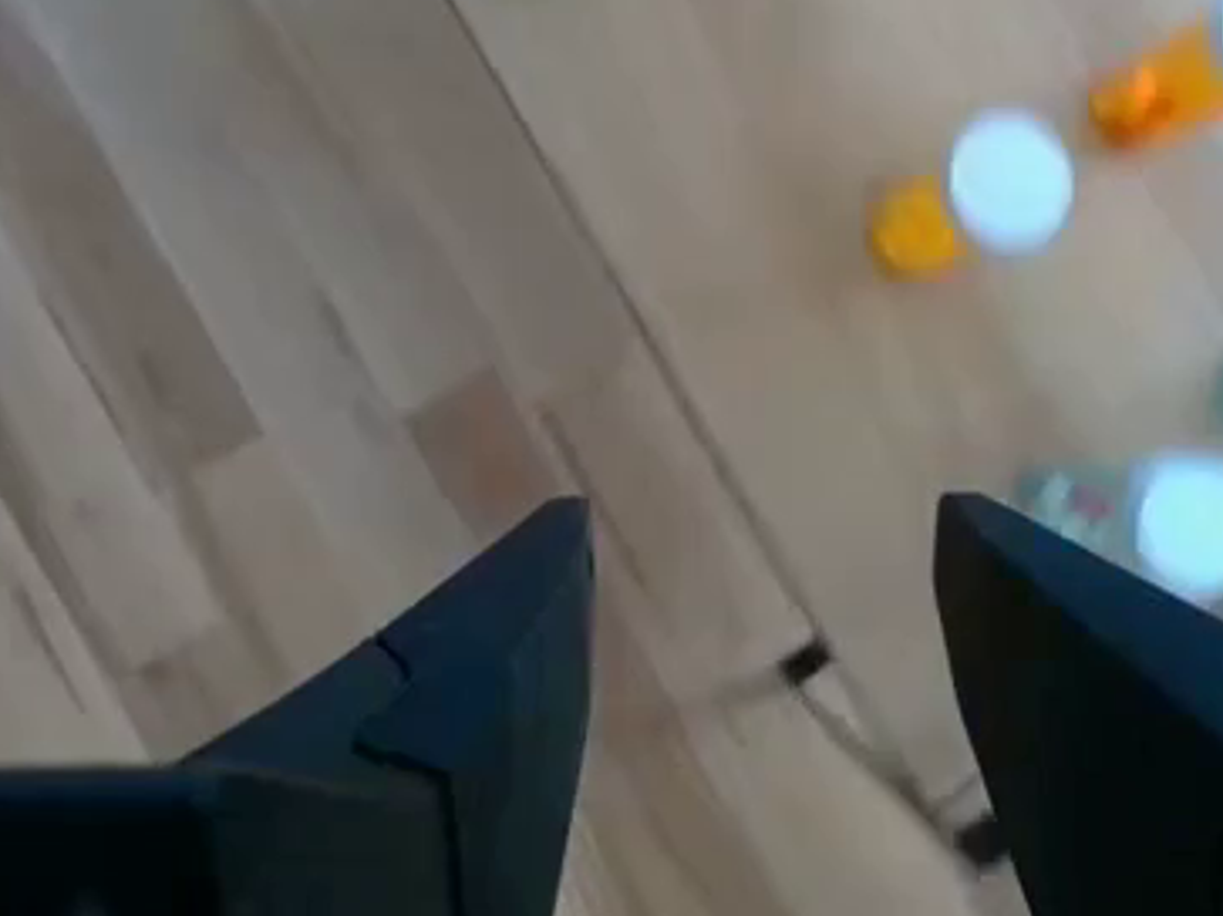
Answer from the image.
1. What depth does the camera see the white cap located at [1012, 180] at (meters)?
0.22 meters.
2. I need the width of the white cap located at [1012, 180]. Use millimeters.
25 millimeters.
